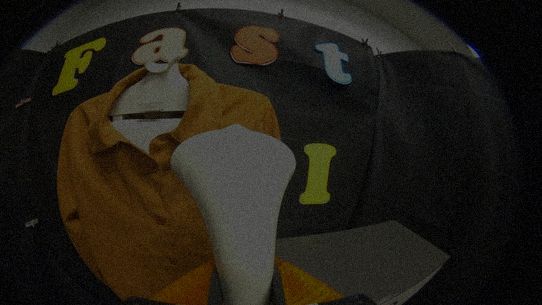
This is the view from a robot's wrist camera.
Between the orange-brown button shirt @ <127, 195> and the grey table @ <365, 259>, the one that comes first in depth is the orange-brown button shirt.
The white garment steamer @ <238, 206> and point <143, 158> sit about 21.6 cm from each other.
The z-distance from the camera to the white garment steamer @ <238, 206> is 10.4 cm.
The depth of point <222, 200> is 10.4 cm.
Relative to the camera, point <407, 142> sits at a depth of 82.2 cm.
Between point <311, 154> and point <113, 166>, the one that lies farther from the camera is point <311, 154>.
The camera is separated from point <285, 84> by 76.5 cm.
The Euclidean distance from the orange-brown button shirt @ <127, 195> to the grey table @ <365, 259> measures 53.8 cm.
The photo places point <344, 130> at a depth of 89.0 cm.
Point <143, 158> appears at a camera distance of 23.6 cm.
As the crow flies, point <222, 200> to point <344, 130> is 89.3 cm.
